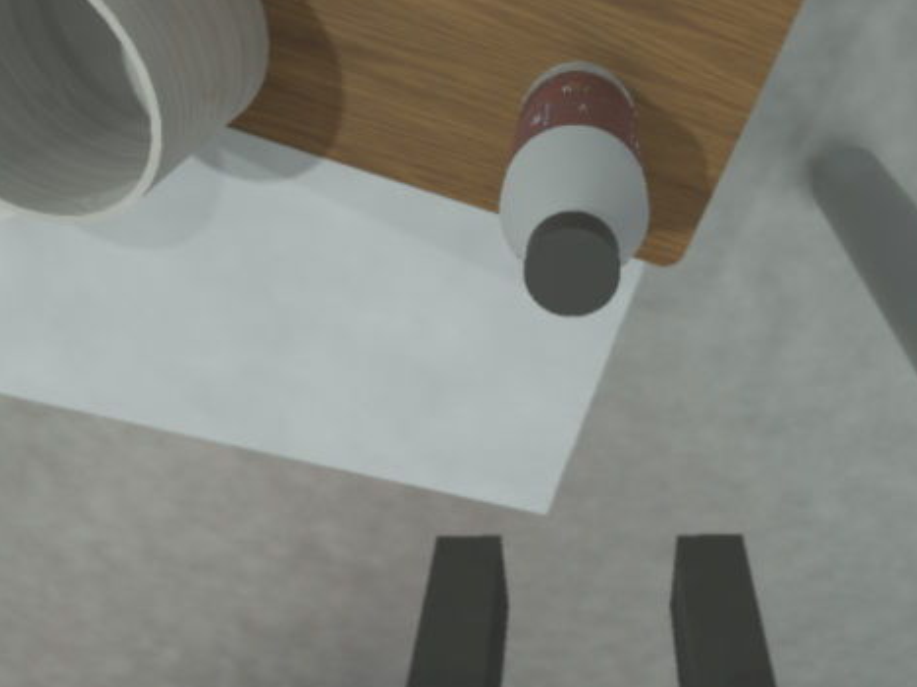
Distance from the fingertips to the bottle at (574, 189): 134 mm.
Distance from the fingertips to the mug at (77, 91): 317 mm.
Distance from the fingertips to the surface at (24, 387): 440 mm.
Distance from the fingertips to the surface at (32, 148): 278 mm.
